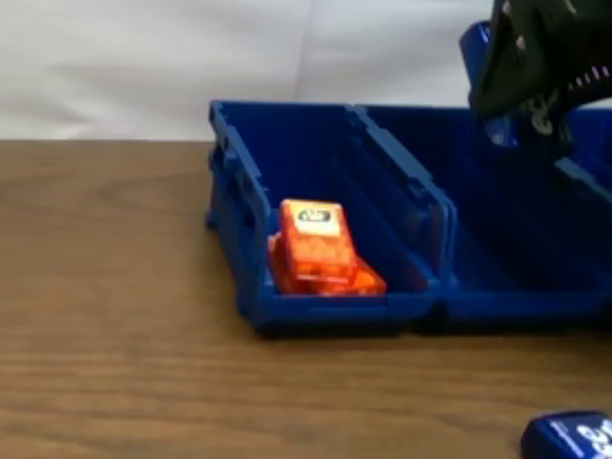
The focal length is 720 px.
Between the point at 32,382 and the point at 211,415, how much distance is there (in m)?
0.09

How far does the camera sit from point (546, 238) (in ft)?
1.57

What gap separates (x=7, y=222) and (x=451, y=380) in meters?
0.29

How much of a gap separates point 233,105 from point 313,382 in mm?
196

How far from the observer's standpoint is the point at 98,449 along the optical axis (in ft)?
1.02

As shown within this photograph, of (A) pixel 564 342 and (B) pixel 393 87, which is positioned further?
(B) pixel 393 87

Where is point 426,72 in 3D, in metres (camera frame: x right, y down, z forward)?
(0.095, -0.130, 0.642)

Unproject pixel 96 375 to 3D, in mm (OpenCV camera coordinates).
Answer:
(-105, 74, 350)

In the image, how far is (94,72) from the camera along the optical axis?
0.56m

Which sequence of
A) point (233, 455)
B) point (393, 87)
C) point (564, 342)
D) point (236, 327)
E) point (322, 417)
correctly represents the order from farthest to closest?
point (393, 87) > point (564, 342) > point (236, 327) > point (322, 417) > point (233, 455)

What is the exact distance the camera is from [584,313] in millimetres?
446

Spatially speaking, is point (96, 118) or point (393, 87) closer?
point (96, 118)

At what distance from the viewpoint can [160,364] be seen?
36.8 cm

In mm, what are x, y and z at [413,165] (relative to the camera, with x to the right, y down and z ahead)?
(56, -35, 427)

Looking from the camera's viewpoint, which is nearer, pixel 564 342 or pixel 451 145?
pixel 564 342

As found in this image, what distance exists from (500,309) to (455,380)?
4.8 centimetres

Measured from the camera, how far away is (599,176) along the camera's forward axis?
56.5 cm

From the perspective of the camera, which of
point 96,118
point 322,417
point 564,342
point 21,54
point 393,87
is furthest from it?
point 393,87

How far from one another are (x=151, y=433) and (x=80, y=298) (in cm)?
11.3

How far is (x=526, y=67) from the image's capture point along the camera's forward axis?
357 mm

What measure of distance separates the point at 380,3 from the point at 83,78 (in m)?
0.24

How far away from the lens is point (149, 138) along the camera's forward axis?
0.60 m

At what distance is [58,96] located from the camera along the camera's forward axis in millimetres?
557
